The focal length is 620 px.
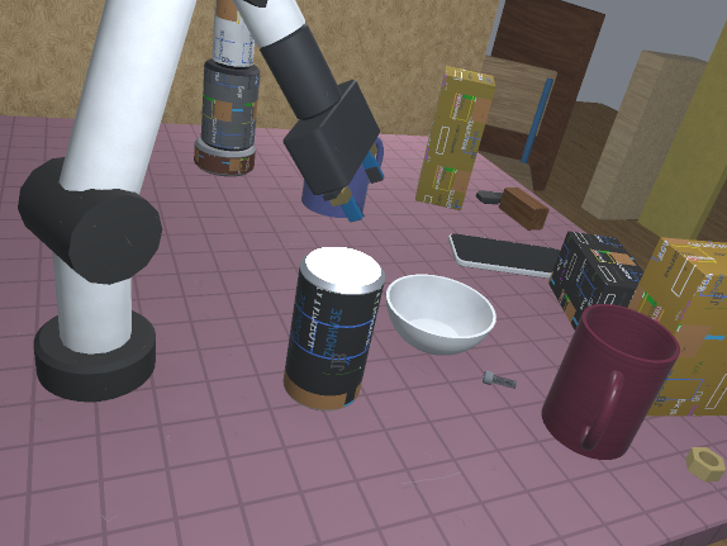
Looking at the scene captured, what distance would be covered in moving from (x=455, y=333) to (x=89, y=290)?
13.68 inches

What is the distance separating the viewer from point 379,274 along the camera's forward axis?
0.47 m

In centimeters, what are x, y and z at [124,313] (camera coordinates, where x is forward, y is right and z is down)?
(47.1, -18.0, 3.1)

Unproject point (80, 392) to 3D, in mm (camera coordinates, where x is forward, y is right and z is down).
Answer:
(462, -209, 88)

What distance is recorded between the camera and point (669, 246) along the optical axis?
533 millimetres

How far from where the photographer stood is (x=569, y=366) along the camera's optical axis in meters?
0.51

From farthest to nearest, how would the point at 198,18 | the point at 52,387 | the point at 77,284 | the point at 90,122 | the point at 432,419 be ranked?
the point at 198,18, the point at 432,419, the point at 52,387, the point at 77,284, the point at 90,122

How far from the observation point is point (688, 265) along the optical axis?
510mm

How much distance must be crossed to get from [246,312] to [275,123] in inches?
22.17

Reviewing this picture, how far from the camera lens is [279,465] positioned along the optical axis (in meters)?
0.45

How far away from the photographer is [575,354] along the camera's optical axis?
0.50 m

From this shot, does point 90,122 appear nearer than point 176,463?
Yes

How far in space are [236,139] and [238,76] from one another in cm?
8.6

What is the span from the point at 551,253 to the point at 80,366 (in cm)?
59.8

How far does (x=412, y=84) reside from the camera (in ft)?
3.74

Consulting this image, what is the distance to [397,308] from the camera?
2.051 ft

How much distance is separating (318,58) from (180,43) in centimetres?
20.4

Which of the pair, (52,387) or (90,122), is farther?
(52,387)

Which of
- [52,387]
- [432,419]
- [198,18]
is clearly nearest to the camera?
[52,387]

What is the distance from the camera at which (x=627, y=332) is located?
53.4 cm

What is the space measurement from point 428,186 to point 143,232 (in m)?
0.55

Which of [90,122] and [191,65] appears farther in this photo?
[191,65]

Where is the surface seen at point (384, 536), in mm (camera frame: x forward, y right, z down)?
(415, 14, 177)
